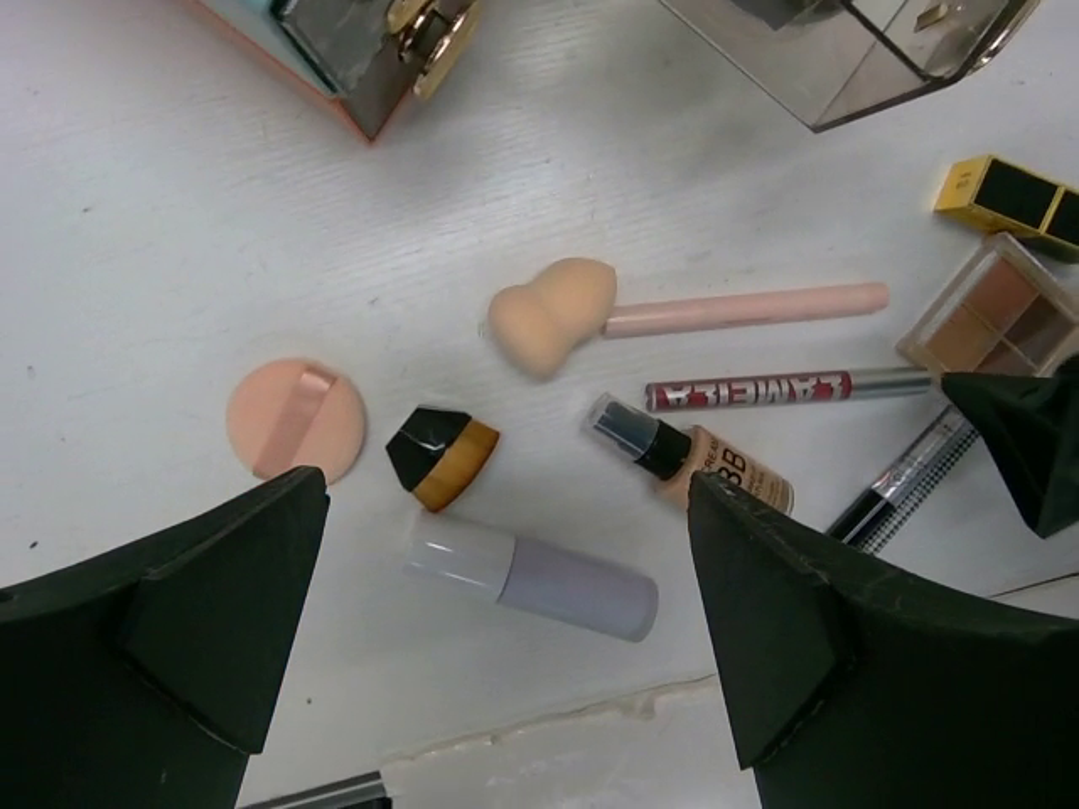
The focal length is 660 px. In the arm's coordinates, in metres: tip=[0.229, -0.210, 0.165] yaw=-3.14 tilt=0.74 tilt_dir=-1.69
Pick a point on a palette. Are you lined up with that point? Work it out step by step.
Palette: pixel (1005, 319)
Going straight down, the gripper lands at: (479, 394)
Offset right in the picture ≈ 0.246 m
Offset up in the picture ≈ 0.035 m
Picture right, in the arm's axes = (cos(yaw), sin(yaw)) = (cos(-3.14), sin(-3.14)) = (-1.000, -0.002)
Picture up, in the arm's axes = (-sin(yaw), cos(yaw)) = (0.002, -1.000)
Move = offset right × picture right + offset up × picture up = 0.246 × (-1.000, -0.002) + 0.035 × (0.002, -1.000) = (-0.246, -0.035) m
Target = tip + move = (0.229, -0.210) + (-0.246, -0.035) = (-0.017, -0.245) m
Distance to move = √((-0.246)² + (-0.035)²) = 0.248 m
Lined up (within 0.02 m)? 0.248 ≥ 0.02, so no
